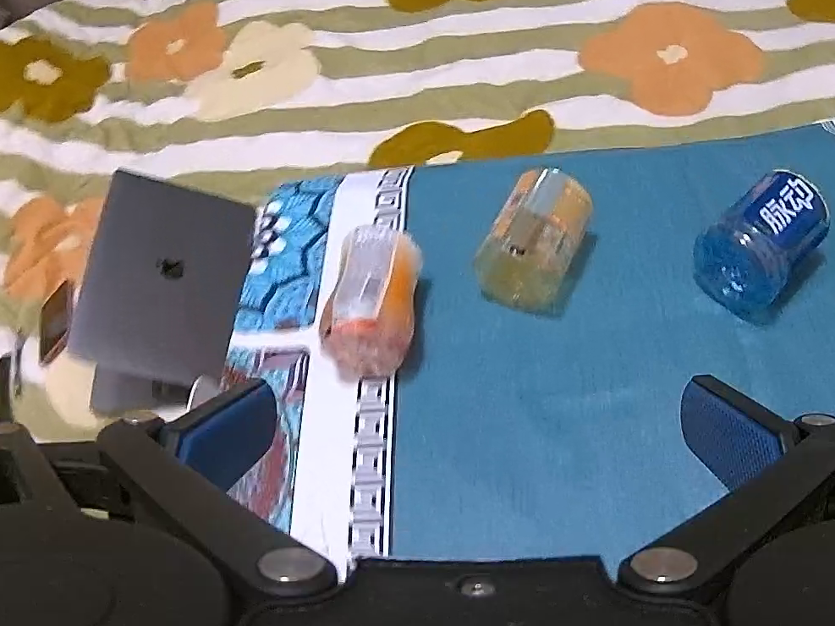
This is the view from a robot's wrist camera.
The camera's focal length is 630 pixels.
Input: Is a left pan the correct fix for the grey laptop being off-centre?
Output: yes
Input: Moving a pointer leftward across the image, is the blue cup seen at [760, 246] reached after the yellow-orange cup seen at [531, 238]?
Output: no
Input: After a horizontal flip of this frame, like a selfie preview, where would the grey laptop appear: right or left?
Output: right
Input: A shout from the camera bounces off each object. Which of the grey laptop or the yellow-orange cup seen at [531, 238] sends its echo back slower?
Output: the grey laptop
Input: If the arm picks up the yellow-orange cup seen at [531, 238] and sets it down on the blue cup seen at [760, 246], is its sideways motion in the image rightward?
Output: yes
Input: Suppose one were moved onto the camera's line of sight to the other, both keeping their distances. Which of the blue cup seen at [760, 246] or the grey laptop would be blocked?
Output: the grey laptop
